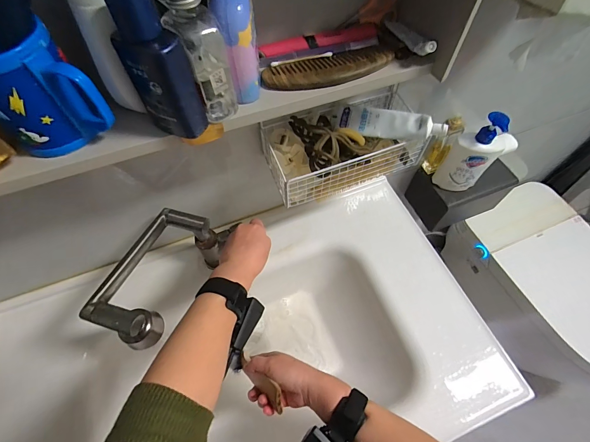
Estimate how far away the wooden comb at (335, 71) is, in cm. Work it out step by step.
Edges: (261, 83), (394, 58)
True size: about 14.9 cm
Size in pixels = sqrt((394 - 261)^2 + (83 - 58)^2) = 135 px
Focal length: about 310 px
Depth = focal length * true size / size in pixels = 310 * 14.9 / 135 = 34.2 cm
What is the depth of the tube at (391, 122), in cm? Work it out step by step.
Edges: (335, 117), (446, 132)
True size: about 16.2 cm
Size in pixels = sqrt((446 - 335)^2 + (132 - 117)^2) = 112 px
Depth = focal length * true size / size in pixels = 310 * 16.2 / 112 = 44.8 cm
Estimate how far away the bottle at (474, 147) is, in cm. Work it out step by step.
Edges: (432, 183), (510, 118)
True size: about 21.0 cm
Size in pixels = sqrt((510 - 432)^2 + (183 - 118)^2) = 102 px
Depth = focal length * true size / size in pixels = 310 * 21.0 / 102 = 63.8 cm
